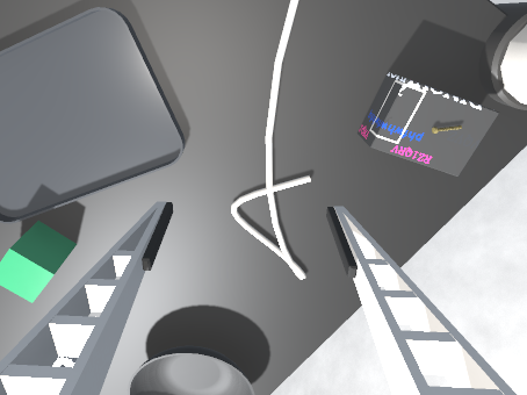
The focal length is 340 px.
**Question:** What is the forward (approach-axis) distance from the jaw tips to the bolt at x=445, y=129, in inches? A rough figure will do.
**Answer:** Looks like 7in.

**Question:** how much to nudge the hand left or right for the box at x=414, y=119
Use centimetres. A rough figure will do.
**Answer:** That's 14cm to the right.

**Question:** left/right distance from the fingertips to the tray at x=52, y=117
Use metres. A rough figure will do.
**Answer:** Estimate: 0.19m to the left.

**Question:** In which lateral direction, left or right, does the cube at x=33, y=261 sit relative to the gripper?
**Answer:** From what I can see, left.

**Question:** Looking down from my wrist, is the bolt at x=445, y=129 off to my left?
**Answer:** nope

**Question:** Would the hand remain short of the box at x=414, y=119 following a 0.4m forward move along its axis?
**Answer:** nope

